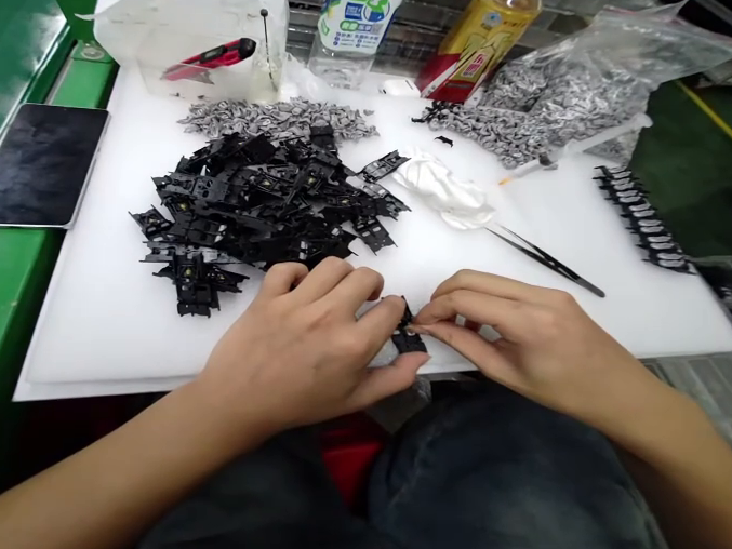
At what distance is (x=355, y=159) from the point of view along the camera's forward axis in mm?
324

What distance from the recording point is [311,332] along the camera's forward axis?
7.69 inches

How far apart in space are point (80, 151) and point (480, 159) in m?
0.395

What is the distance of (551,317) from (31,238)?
13.87 inches

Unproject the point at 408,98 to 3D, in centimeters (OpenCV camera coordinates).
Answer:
(5.2, -27.9, 39.1)

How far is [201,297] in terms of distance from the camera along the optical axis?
22.1cm

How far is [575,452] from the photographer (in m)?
0.350

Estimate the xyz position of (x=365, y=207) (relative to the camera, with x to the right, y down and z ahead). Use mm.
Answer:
(-1, -76, 289)

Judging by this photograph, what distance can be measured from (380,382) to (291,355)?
0.067 m

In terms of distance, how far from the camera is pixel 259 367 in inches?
7.78

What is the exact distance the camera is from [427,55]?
1.342 feet

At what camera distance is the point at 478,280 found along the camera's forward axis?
238 mm

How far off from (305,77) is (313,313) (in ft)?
1.111

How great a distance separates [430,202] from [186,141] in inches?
9.40

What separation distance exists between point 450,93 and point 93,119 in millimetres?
393

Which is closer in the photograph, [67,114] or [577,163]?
[67,114]

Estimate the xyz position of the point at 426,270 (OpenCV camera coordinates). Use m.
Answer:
(0.051, -0.006, 0.314)

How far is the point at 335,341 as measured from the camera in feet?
0.635

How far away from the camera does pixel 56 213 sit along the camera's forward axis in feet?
0.741

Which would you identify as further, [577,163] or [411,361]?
[577,163]
